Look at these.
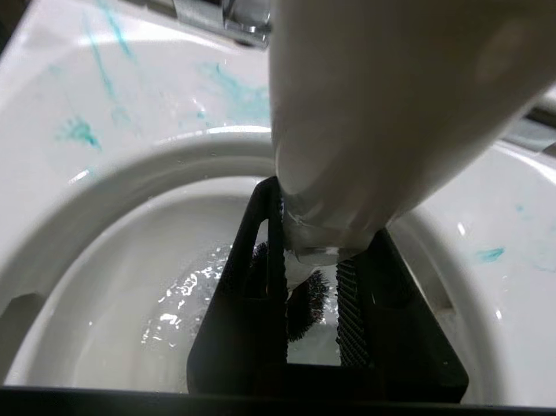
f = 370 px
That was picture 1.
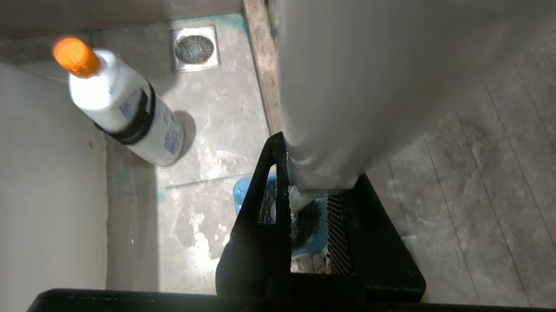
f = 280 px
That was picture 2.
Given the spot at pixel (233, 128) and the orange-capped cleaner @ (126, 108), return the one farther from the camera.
the spot at pixel (233, 128)
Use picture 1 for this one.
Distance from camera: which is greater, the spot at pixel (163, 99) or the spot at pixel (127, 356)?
the spot at pixel (127, 356)
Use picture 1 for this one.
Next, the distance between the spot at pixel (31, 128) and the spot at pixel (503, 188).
256 mm
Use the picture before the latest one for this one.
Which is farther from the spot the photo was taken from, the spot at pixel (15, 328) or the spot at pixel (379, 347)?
the spot at pixel (15, 328)
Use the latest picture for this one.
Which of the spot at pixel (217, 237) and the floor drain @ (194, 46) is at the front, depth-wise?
the spot at pixel (217, 237)
